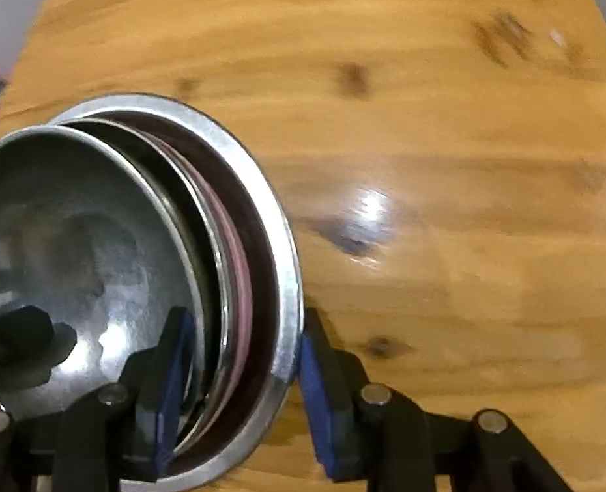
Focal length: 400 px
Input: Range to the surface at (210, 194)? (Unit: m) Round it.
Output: Somewhere near 0.11 metres.
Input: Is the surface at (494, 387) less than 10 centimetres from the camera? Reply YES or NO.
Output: NO
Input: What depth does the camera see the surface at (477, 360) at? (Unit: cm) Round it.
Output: 22 centimetres, roughly.
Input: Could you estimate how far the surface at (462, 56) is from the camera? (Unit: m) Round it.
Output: About 0.26 metres from the camera.
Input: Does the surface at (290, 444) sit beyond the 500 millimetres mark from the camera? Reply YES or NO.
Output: NO
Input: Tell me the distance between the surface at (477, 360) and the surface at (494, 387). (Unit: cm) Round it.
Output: Close to 2 centimetres.
